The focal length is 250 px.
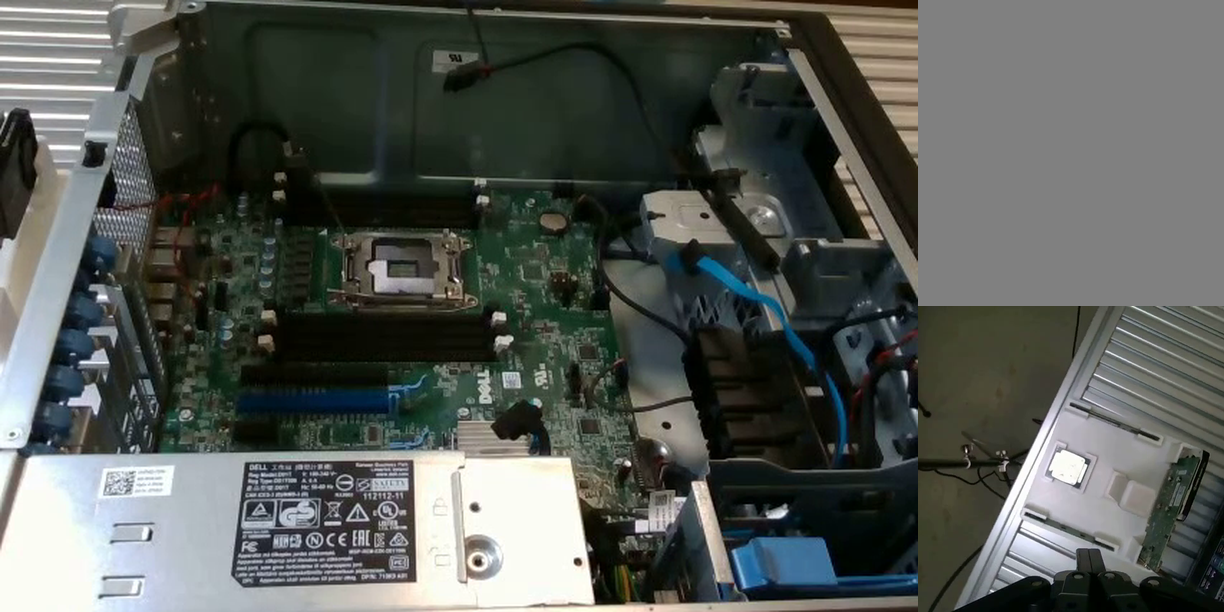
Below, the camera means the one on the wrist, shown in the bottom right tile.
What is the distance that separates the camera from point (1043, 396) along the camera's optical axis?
4.116 feet

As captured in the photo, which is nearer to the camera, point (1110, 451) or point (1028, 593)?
point (1028, 593)

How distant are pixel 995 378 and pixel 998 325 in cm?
28.1

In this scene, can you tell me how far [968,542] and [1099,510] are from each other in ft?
3.569

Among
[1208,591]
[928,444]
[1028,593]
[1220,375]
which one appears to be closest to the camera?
[1028,593]

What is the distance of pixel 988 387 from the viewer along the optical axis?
1280 millimetres

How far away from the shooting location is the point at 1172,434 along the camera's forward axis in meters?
0.381

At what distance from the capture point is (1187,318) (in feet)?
1.265

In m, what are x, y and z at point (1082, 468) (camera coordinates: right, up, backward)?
(0.017, -0.013, -0.361)

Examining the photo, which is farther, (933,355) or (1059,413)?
(933,355)

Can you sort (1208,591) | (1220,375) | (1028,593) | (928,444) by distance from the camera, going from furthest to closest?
(928,444) > (1220,375) > (1208,591) > (1028,593)

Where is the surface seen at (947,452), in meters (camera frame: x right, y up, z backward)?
(-0.630, 0.034, -1.272)

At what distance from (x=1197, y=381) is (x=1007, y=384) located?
3.486ft

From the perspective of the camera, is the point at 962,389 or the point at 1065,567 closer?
the point at 1065,567

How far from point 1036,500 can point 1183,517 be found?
0.660 feet

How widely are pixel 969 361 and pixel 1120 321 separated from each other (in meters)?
1.123

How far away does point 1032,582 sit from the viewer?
0.101 m

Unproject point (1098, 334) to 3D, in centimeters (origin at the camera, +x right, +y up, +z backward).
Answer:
(4.3, 19.2, -38.7)

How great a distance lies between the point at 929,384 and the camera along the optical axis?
128.8 centimetres

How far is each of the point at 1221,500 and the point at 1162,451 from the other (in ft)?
0.392

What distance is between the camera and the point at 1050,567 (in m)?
0.378

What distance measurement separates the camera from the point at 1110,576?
109mm

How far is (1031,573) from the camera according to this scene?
0.378 m
